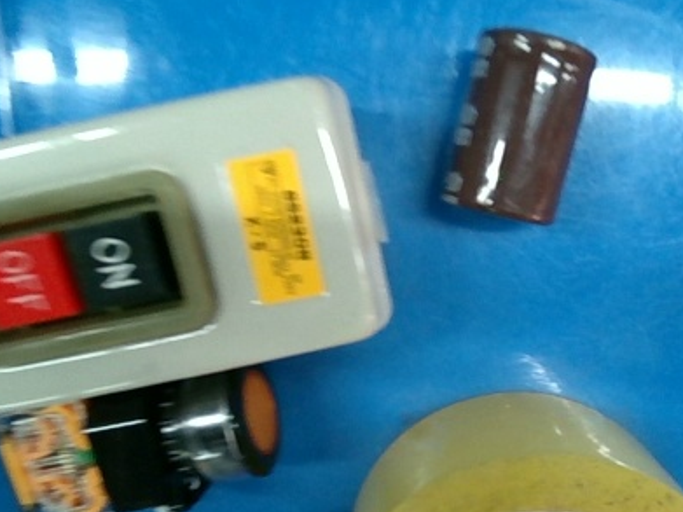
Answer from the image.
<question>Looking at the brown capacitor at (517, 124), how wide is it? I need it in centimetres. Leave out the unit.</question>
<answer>3</answer>
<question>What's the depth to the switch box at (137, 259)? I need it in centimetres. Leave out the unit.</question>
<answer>14</answer>
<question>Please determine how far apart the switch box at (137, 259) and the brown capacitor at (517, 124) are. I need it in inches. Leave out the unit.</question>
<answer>4</answer>
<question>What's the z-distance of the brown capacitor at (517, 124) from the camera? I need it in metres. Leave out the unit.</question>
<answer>0.16</answer>
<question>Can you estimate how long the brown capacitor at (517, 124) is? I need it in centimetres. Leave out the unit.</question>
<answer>4</answer>
